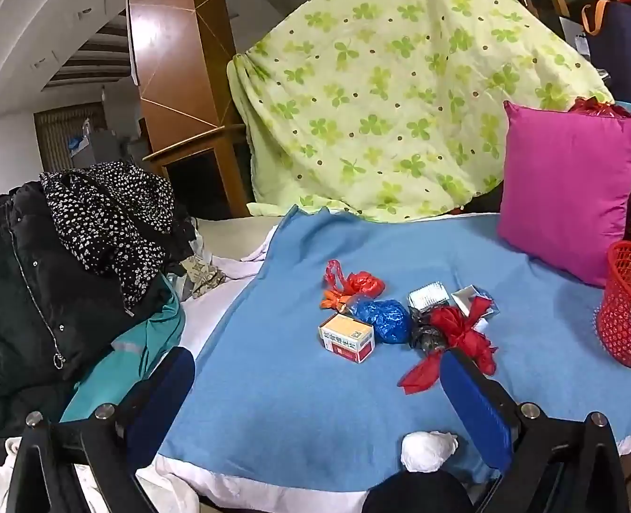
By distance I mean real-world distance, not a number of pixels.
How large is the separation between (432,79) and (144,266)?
47.24 inches

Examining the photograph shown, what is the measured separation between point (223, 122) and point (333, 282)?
848 millimetres

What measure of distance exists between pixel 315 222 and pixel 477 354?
61.4 centimetres

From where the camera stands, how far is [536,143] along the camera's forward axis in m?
0.471

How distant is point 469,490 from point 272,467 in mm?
270

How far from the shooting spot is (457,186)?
0.985 metres

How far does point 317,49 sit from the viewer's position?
1.005m

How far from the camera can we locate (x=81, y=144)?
114.27 inches

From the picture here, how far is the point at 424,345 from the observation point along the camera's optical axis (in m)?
0.399

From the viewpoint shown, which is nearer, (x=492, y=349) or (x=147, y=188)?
(x=492, y=349)

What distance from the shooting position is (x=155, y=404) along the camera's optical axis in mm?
73

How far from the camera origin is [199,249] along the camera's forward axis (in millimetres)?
908

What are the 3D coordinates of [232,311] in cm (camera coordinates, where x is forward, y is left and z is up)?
(64.4, 19.2, -12.8)

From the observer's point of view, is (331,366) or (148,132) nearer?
(331,366)

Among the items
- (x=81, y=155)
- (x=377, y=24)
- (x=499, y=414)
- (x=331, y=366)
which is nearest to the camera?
(x=499, y=414)

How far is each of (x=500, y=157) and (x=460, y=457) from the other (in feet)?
2.926

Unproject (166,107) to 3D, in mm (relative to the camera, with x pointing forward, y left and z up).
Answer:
(1003, 635, 643)

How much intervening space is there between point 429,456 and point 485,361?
0.163 metres

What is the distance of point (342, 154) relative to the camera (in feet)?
3.593

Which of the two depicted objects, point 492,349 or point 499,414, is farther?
point 492,349

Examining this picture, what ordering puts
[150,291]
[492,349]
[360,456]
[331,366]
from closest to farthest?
1. [360,456]
2. [492,349]
3. [331,366]
4. [150,291]

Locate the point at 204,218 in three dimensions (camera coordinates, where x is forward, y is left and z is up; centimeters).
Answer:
(121.0, 49.2, 17.2)

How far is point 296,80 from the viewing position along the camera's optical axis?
3.486 ft
